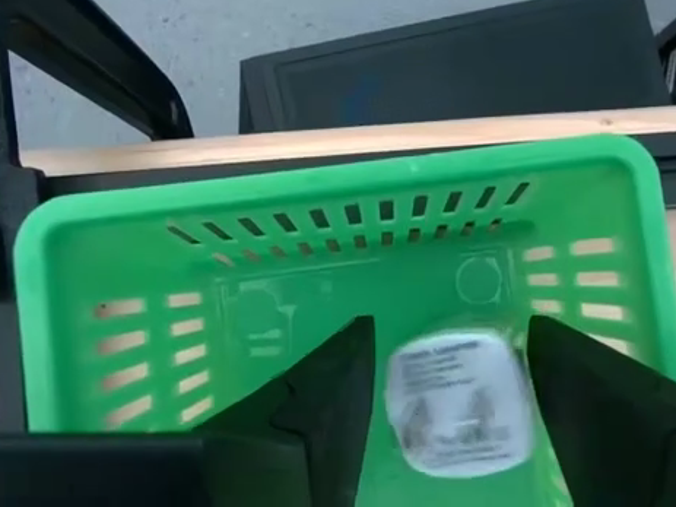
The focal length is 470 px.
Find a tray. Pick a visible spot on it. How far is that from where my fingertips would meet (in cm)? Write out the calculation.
Where the fingertips would meet: at (449, 331), depth: about 11.0 cm
Tray: at (329, 186), depth: about 8.2 cm
Ahead = object depth - fingertip depth = 8.2 - 11.0 = -2.8 cm
Right of the fingertips: about -2.3 cm
Down from the fingertips: about -3.0 cm
Distance = sqrt(ahead^2 + right^2 + down^2) = sqrt((-2.8)^2 + (-2.3)^2 + (-3.0)^2) = 4.7 cm
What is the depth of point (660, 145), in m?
0.13
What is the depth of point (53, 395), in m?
0.08
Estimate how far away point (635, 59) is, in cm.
51.0
